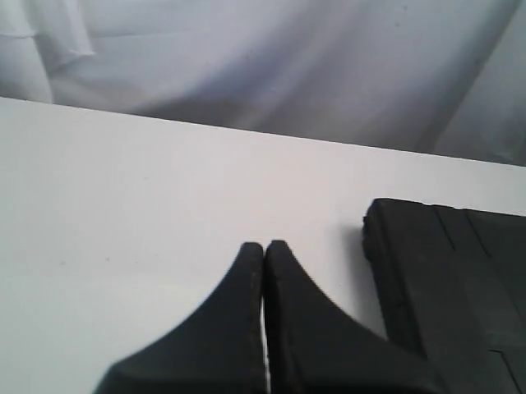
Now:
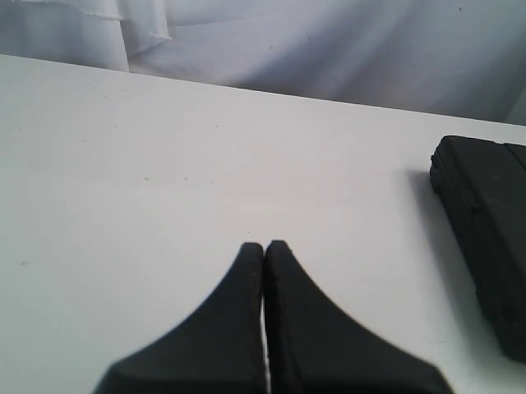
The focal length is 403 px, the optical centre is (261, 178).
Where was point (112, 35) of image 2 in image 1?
[25, 54]
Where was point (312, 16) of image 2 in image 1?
[249, 32]
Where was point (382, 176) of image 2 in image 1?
[316, 237]
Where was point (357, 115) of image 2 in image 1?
[295, 153]
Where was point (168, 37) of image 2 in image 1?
[92, 52]
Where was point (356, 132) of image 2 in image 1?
[292, 178]
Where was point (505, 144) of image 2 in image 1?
[434, 206]
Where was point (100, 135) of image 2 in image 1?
[8, 204]
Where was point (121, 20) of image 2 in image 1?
[34, 36]
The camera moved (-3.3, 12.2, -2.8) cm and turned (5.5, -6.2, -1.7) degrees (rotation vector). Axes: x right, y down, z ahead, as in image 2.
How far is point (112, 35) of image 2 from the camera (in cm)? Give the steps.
Same point in image 1: (25, 54)
Lens distortion: small
Without the rotation = (25, 54) rotated by (-5.5, 6.2, 1.7) degrees = (88, 95)
Shift in y = 95 - 35 = 60 px
Pixels from centre = 95 - 178 = -83 px
Depth = (focal length × move down - pixels from centre × move ahead) / shift = (403 × 12.2 - (-83) × (-2.8)) / 60 = (4916.6 - 232.4) / 60 = 4684.2 / 60 = 78.1 cm
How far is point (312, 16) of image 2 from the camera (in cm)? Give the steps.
Same point in image 1: (249, 32)
Lens distortion: small
Without the rotation = (249, 32) rotated by (-5.5, 6.2, 1.7) degrees = (296, 74)
Shift in y = 74 - 16 = 58 px
Pixels from centre = 74 - 178 = -104 px
Depth = (focal length × move down - pixels from centre × move ahead) / shift = (403 × 12.2 - (-104) × (-2.8)) / 58 = (4916.6 - 291.2) / 58 = 4625.4 / 58 = 79.7 cm
